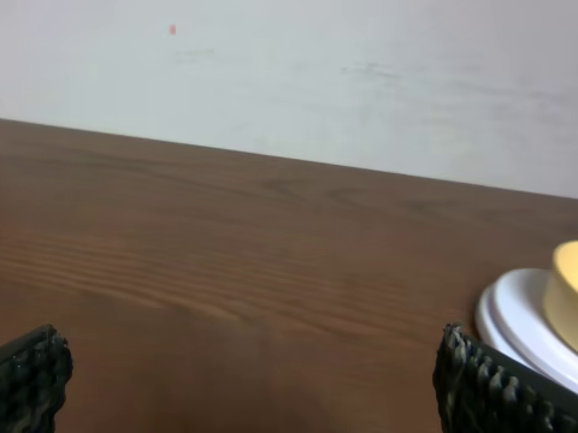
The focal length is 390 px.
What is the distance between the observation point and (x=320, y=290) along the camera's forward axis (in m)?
0.361

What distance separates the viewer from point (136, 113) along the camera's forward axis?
0.586 meters

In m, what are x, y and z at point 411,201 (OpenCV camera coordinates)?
(0.163, -0.020, 0.541)

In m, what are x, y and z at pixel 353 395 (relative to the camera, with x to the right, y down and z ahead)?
(0.044, 0.124, 0.274)

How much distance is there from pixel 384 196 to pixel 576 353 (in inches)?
11.28

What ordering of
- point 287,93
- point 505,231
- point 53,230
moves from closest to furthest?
point 53,230 < point 505,231 < point 287,93

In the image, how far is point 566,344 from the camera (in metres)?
0.299

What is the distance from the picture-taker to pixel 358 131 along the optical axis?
1.935 feet

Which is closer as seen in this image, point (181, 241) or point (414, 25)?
point (181, 241)

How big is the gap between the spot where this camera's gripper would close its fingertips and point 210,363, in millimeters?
199

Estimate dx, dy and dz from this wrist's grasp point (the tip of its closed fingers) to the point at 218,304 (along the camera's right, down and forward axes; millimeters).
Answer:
(-50, 40, 228)

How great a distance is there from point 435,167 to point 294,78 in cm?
25.4

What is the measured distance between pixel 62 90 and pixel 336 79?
415 millimetres

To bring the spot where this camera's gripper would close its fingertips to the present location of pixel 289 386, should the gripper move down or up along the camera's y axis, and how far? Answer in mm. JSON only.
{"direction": "down", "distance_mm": 84}

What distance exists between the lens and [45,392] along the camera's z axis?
0.274 ft

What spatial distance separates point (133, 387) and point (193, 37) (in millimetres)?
459

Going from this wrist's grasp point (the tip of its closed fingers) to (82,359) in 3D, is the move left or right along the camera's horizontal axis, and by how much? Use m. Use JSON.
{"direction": "left", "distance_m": 0.134}

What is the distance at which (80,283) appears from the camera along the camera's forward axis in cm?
31.8

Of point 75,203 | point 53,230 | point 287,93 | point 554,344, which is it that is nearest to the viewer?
point 554,344

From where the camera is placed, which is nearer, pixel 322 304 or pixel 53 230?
pixel 322 304

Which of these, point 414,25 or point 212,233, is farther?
point 414,25

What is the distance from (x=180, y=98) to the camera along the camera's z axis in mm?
572

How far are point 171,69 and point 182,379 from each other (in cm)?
44.6

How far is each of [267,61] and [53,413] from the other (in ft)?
1.724

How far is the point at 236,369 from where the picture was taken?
275mm

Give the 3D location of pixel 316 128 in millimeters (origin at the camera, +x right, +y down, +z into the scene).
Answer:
(39, -132, 589)

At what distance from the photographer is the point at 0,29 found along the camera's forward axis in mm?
531
